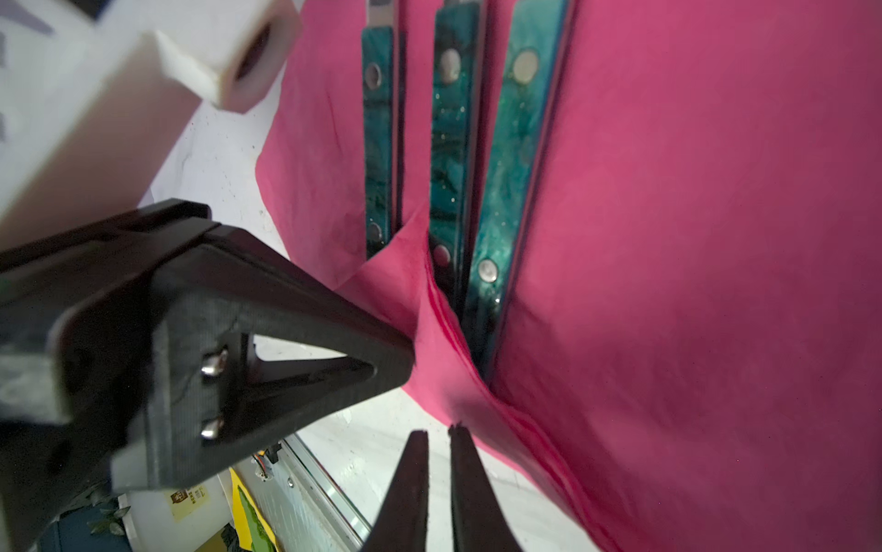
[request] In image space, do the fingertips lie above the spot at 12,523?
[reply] Yes
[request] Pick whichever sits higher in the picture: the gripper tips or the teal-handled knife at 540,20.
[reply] The teal-handled knife at 540,20
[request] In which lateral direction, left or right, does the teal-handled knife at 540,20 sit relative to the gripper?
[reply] Right
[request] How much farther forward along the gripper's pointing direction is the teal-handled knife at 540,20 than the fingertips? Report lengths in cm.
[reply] 1.6 centimeters
